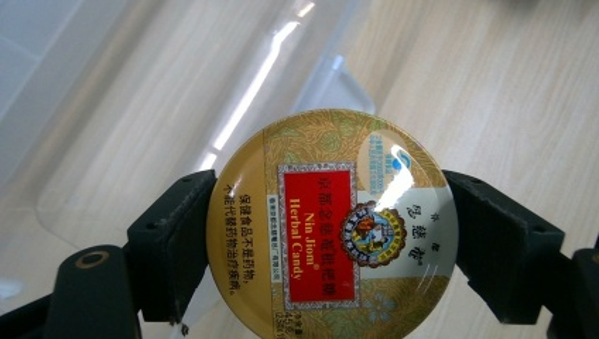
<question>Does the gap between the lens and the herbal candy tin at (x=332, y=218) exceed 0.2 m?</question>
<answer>No.</answer>
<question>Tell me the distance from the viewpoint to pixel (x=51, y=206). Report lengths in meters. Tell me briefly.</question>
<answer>Roughly 0.248 m.</answer>
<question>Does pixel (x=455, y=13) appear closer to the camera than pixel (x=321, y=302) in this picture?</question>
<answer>No.</answer>
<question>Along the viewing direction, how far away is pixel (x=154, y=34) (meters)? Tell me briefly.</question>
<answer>Depth: 0.269 m.</answer>
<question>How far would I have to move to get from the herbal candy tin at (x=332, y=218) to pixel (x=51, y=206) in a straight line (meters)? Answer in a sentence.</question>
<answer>That's roughly 0.272 m.</answer>
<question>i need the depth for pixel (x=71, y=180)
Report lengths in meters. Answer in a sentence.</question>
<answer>The camera is 0.251 m from pixel (x=71, y=180).</answer>
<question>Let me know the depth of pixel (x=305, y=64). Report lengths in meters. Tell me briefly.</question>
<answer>Somewhere near 0.261 m.</answer>
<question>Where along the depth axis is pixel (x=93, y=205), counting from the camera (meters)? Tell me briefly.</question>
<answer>Close to 0.247 m.</answer>
